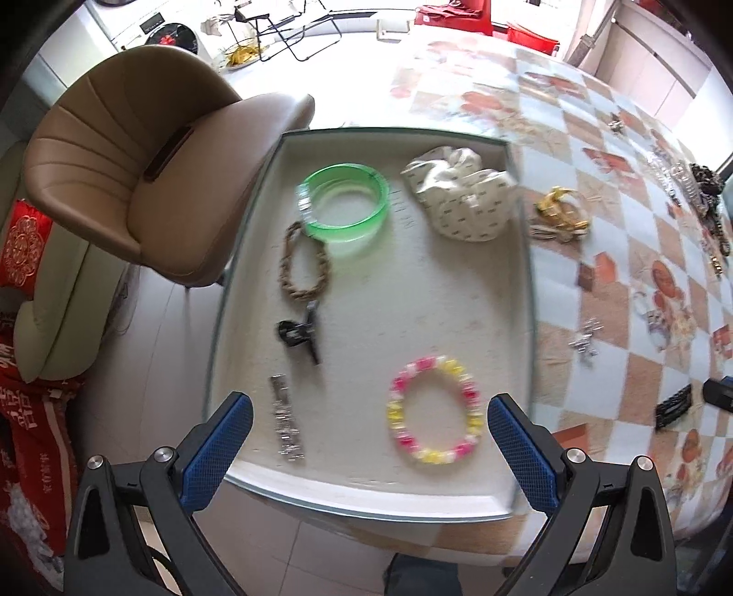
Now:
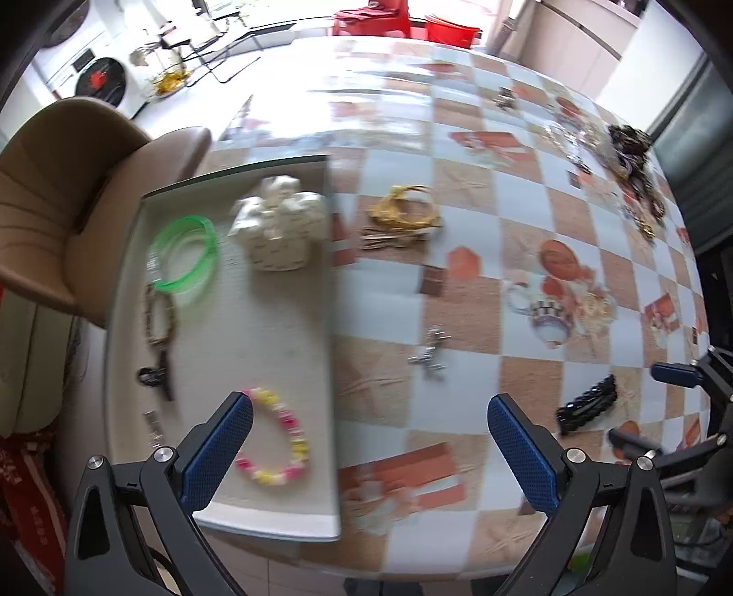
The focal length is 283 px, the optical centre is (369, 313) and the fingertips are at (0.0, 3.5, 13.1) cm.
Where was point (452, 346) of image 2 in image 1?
[599, 337]
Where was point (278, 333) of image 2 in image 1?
[461, 302]
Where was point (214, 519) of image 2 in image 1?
[346, 505]
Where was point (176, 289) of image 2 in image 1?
[334, 237]
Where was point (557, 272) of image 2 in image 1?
[662, 288]
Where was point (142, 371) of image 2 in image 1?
[282, 325]
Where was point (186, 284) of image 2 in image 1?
[351, 232]
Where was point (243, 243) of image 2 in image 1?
[423, 204]
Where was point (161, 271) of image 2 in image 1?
[313, 214]
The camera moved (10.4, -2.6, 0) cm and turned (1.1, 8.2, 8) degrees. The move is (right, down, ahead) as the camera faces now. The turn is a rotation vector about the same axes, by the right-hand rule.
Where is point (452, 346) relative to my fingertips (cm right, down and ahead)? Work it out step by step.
Match in image 1: (599, 337)
Lens distortion: too large to triangulate
Depth by eye ≈ 20.5 cm
Right of the camera = (x - centre x) * depth / focal length = (452 - 369) * 20.5 / 283 = 6.0 cm
Down from the camera = (y - centre y) * depth / focal length = (346 - 313) * 20.5 / 283 = 2.4 cm
Offset = (right, down, depth) - fingertips = (6.0, 2.4, 20.5) - (0.0, 3.5, 13.1) = (6.0, -1.1, 7.4) cm
Between the fingers? no
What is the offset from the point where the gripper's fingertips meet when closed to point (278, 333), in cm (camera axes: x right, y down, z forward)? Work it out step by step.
Match in image 1: (461, 302)
Lens distortion: small
Corrected for the turn = (461, 302) rotated by (-1.1, -8.2, -8) degrees = (416, 298)
Parallax in x = 416 - 278 = 138 px
Pixels from centre = 416 - 369 = 47 px
Depth = (focal length * move right - pixels from centre * move ahead) / parallax = (283 * 10.4 - 47 * 0) / 138 = (2943.2 - 0) / 138 = 2943.2 / 138 = 21.3 cm
Right of the camera ≈ -7.1 cm
Down from the camera ≈ 1.5 cm
Offset = (right, down, depth) - fingertips = (-7.1, 1.5, 21.3) - (0.0, 3.5, 13.1) = (-7.1, -2.0, 8.2) cm
Between the fingers? no
